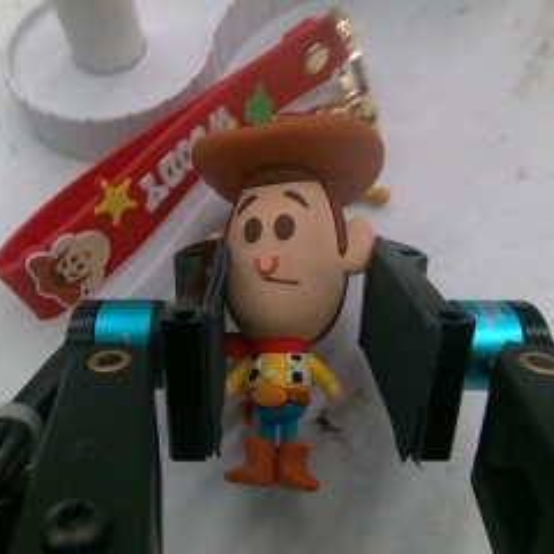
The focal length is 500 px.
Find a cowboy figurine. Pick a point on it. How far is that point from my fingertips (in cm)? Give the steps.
Where the fingertips would meet: at (294, 310), depth ≈ 11.4 cm
Cowboy figurine: at (289, 167), depth ≈ 9.1 cm
Ahead = object depth − fingertip depth = 9.1 − 11.4 = -2.3 cm
Right of the fingertips ≈ -0.3 cm
Down from the fingertips ≈ -2.7 cm
Distance = √(ahead² + right² + down²) = √((-2.3)² + (-0.3)² + (-2.7)²) = 3.6 cm
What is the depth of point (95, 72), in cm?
13.4
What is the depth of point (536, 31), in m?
0.162
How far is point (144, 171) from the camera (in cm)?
11.1
